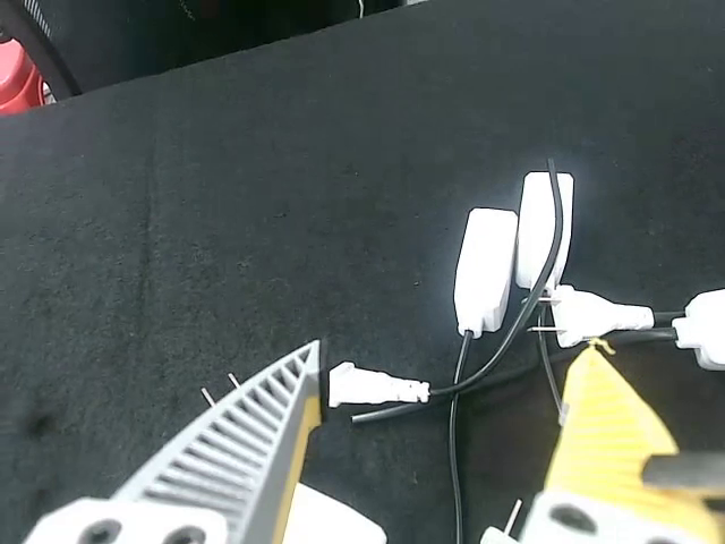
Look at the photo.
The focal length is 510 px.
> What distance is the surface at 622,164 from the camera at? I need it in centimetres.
28.9
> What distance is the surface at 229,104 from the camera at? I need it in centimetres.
38.1
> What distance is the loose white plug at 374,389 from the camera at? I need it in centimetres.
21.0
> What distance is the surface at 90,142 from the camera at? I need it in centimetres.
37.8
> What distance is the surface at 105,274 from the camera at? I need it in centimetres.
29.4
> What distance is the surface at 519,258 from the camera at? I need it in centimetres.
23.3
